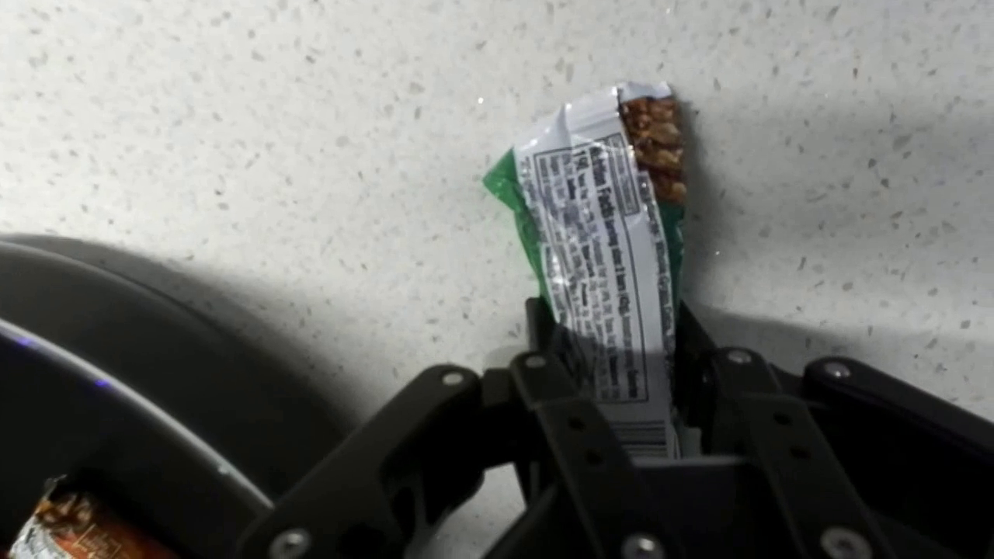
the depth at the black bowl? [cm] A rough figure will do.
13 centimeters

